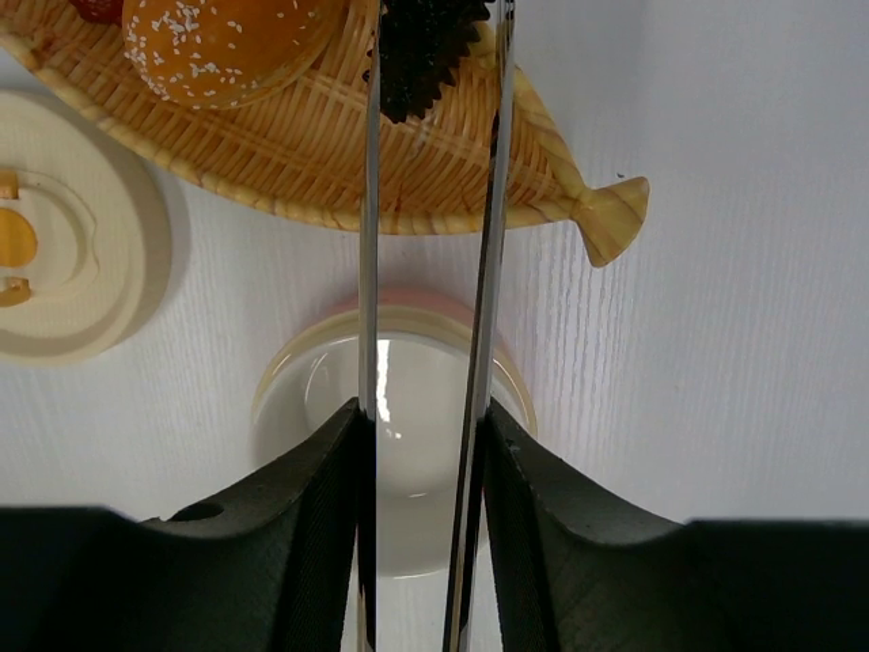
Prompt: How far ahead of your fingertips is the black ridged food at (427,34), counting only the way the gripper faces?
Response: 0.102 m

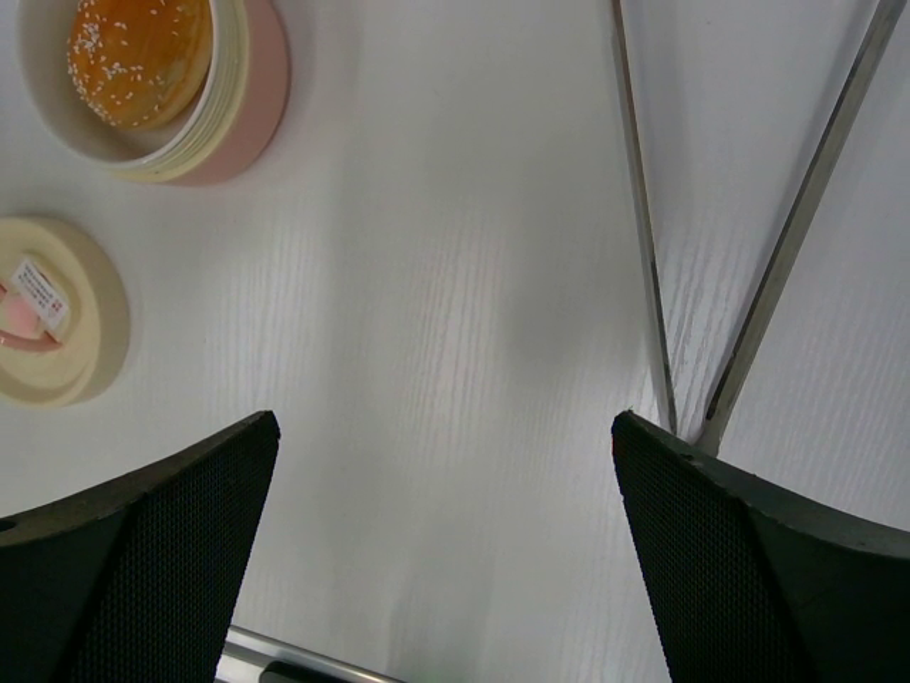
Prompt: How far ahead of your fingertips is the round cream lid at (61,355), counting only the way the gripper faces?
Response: 0.127 m

